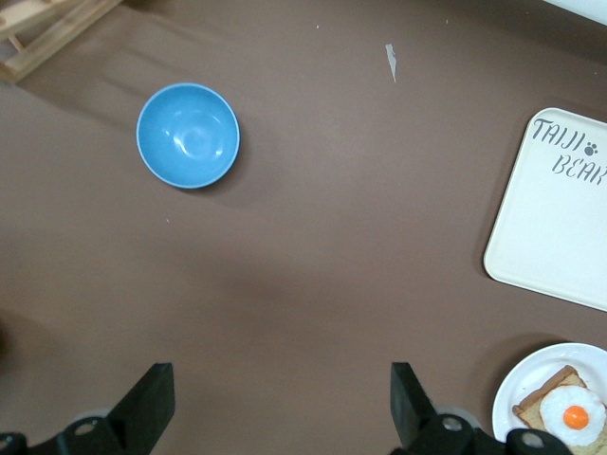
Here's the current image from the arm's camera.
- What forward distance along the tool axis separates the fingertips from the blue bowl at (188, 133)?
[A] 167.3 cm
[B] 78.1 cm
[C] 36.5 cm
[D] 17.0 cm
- [C] 36.5 cm
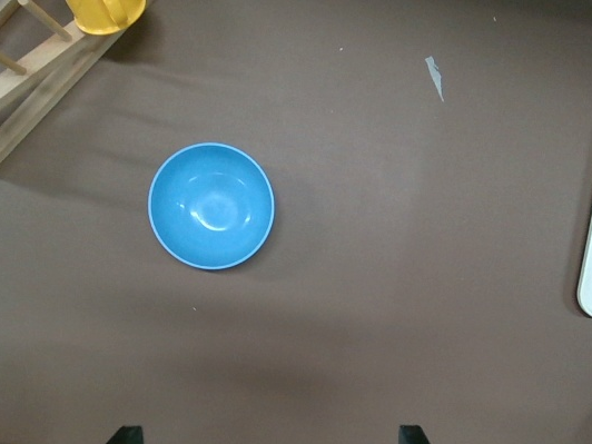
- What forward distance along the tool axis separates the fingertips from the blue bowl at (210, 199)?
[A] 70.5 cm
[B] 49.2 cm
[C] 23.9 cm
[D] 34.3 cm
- [D] 34.3 cm
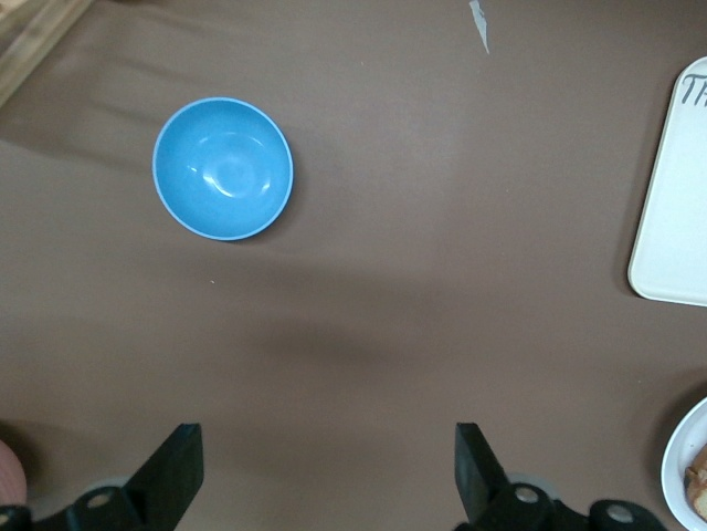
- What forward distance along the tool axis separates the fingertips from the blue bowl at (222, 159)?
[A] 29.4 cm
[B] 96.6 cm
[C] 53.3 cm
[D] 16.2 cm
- [A] 29.4 cm
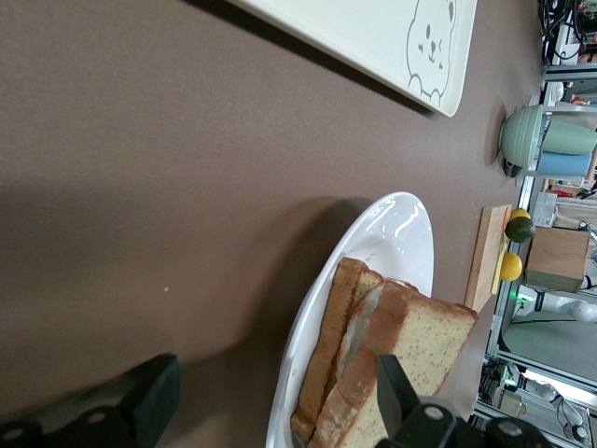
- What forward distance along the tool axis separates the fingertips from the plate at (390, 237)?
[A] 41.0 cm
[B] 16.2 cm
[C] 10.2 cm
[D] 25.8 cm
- [C] 10.2 cm
